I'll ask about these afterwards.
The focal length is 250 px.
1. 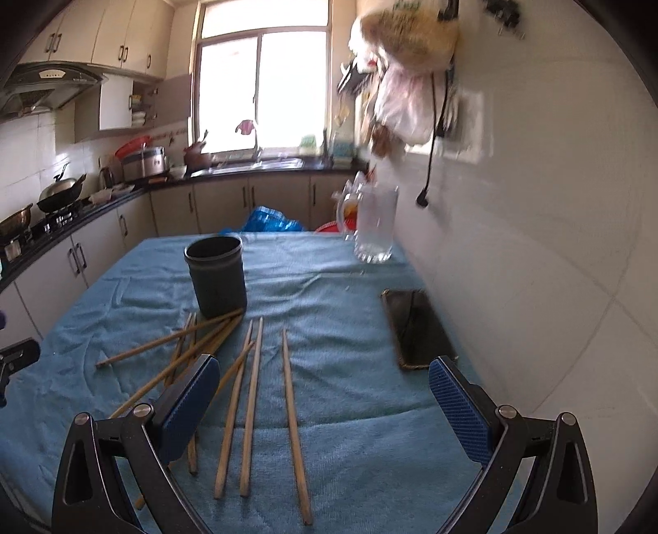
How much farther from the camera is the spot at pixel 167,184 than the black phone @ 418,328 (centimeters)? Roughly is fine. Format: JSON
{"estimate_cm": 98}
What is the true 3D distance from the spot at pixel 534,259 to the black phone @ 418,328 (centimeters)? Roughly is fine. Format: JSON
{"estimate_cm": 22}
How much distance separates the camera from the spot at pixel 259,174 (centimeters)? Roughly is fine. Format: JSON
{"estimate_cm": 135}
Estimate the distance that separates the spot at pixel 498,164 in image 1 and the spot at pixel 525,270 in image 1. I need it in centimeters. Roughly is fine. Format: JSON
{"estimate_cm": 20}
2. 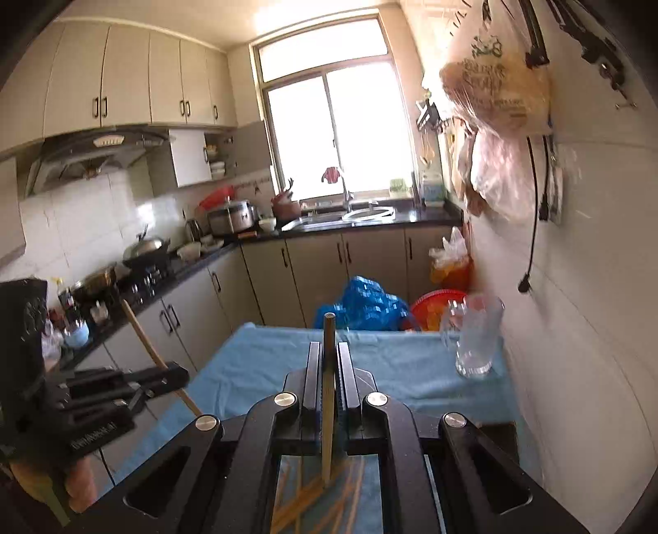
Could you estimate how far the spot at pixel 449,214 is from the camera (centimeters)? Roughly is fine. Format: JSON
{"estimate_cm": 133}
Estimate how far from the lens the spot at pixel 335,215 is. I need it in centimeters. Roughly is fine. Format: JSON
{"estimate_cm": 178}
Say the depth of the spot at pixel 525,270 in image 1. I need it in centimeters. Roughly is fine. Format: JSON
{"estimate_cm": 31}
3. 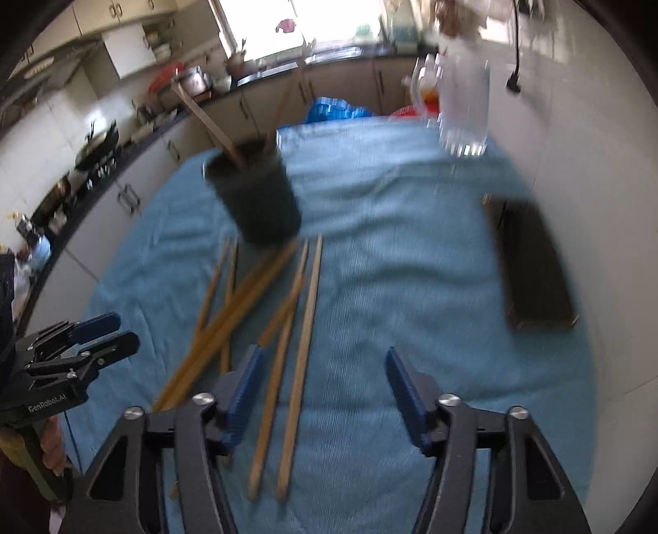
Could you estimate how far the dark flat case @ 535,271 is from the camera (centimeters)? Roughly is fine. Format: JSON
{"estimate_cm": 17}
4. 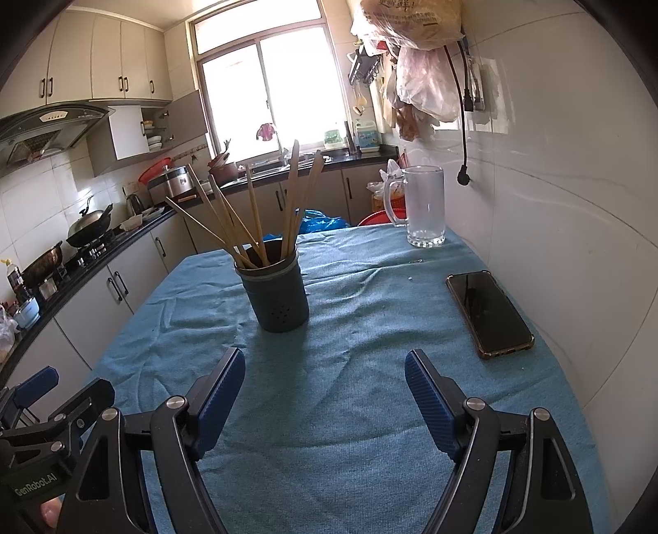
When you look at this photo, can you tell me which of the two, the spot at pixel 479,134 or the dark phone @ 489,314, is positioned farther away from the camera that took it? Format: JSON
{"estimate": "spot at pixel 479,134"}
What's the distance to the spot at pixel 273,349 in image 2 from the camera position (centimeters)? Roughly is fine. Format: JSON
{"estimate_cm": 61}
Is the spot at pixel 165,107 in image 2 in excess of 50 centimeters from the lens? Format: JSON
{"estimate": true}
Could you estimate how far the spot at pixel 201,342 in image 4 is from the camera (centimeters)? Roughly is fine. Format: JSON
{"estimate_cm": 34}
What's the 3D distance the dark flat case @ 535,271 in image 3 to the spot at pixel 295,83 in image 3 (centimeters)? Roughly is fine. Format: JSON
{"estimate_cm": 139}
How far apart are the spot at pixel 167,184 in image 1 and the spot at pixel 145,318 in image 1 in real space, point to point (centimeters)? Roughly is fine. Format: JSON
{"estimate_cm": 141}
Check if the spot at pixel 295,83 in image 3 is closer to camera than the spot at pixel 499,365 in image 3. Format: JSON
{"estimate": false}
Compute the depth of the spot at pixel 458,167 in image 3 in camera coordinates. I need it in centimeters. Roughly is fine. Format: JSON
{"estimate_cm": 28}
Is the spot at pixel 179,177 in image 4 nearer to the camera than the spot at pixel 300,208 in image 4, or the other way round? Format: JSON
{"estimate": "spot at pixel 300,208 in image 4"}
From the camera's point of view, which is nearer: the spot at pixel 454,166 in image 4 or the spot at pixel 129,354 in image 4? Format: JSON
{"estimate": "spot at pixel 129,354 in image 4"}
